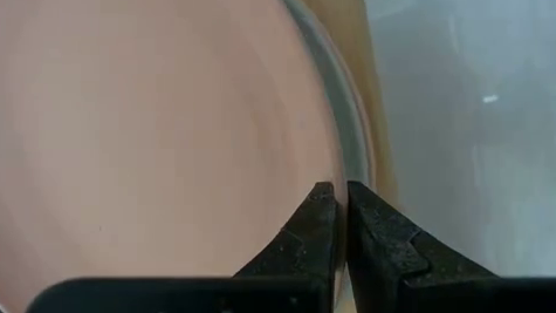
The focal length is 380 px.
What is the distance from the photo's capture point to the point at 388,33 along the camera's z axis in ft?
0.933

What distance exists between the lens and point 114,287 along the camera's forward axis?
37 millimetres

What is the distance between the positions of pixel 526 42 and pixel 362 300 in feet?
0.763

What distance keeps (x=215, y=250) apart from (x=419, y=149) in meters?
0.197

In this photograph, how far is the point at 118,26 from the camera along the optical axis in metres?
0.133

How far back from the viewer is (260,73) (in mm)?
112

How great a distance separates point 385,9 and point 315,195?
237 mm

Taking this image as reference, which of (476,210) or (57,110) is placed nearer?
(57,110)

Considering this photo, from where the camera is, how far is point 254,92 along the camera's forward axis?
0.116 metres

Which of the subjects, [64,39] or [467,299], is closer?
[467,299]

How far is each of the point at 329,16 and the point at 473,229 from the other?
204mm

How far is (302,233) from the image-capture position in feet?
0.243

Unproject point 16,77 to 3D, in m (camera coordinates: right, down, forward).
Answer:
(-0.106, -0.032, 0.161)

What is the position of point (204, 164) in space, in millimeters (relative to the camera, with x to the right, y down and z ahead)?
(-26, 3, 137)

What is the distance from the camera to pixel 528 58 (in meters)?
0.235

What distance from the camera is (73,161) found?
0.164 metres

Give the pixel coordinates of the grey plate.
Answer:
[343, 113]

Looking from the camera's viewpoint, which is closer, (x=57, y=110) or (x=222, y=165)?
(x=222, y=165)
